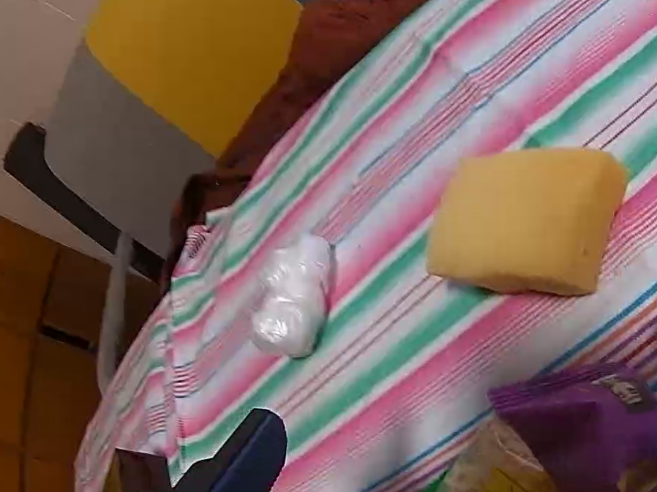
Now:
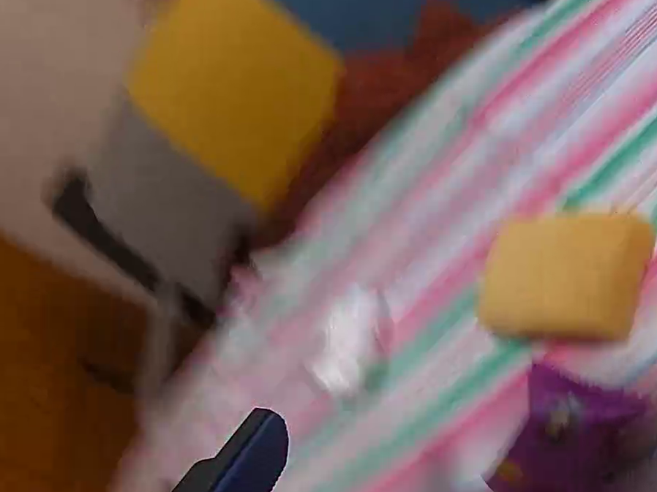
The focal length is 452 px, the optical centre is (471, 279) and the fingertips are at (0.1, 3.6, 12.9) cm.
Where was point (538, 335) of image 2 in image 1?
[496, 280]
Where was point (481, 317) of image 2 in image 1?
[432, 260]
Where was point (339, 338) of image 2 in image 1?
[285, 287]
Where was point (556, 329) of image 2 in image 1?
[515, 273]
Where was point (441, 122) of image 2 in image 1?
[400, 60]
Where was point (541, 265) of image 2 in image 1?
[500, 205]
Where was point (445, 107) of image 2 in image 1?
[405, 46]
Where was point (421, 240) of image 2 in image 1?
[373, 182]
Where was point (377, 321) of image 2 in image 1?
[324, 267]
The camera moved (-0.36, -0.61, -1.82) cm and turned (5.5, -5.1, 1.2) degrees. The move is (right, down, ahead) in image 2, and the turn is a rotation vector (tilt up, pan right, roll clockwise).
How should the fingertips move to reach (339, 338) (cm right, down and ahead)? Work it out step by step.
Same point in image 1: (285, 287)
Lens distortion: too large to triangulate
Depth ≈ 26.3 cm
Right of the camera ≈ -8.0 cm
Down from the camera ≈ 3.6 cm
Offset = (right, down, depth) - fingertips = (-8.0, 3.6, 26.3) - (0.1, 3.6, 12.9) = (-8.1, 0.0, 13.4) cm
Would the fingertips close on that exact spot? no
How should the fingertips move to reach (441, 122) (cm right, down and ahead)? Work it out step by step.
Same point in image 1: (400, 60)
Lens distortion: too large to triangulate
Depth ≈ 33.2 cm
Right of the camera ≈ -2.3 cm
Down from the camera ≈ -12.0 cm
Offset = (right, down, depth) - fingertips = (-2.3, -12.0, 33.2) - (0.1, 3.6, 12.9) = (-2.4, -15.6, 20.3) cm
Would the fingertips close on that exact spot? no
